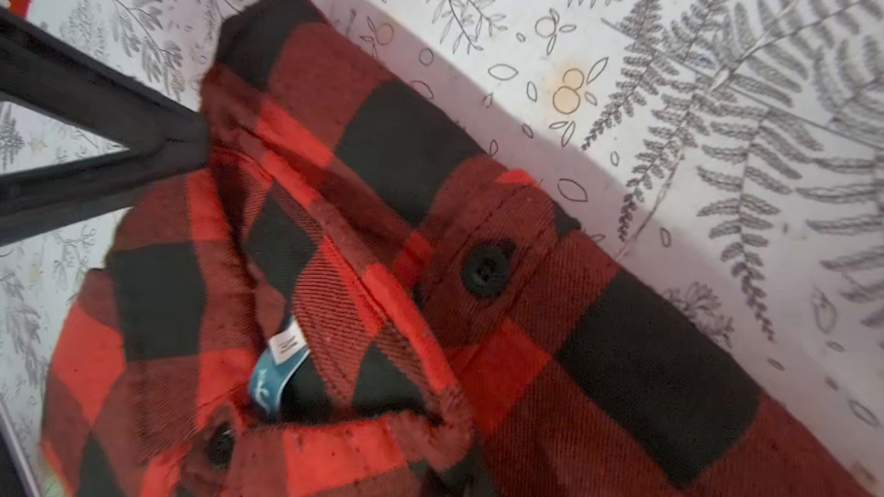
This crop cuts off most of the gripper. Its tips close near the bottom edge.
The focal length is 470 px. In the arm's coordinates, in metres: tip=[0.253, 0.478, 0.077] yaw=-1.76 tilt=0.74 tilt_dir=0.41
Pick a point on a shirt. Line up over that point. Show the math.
Shirt: at (492, 347)
Going straight down, the gripper lands at: (498, 453)
Gap right in the picture ≈ -0.001 m
Gap up in the picture ≈ 0.023 m
Picture right, in the arm's axes = (cos(yaw), sin(yaw)) = (cos(-1.76), sin(-1.76)) = (-0.188, -0.982)
Picture up, in the arm's axes = (-sin(yaw), cos(yaw)) = (0.982, -0.188)
Move = gap right × picture right + gap up × picture up = -0.001 × (-0.188, -0.982) + 0.023 × (0.982, -0.188) = (0.023, -0.003) m
Goal = tip + move = (0.253, 0.478) + (0.023, -0.003) = (0.276, 0.475) m
Distance to move = √(0.023² + (-0.003)²) = 0.023 m
Lined up to begin with (within 0.02 m)? 0.023 ≥ 0.02, so no
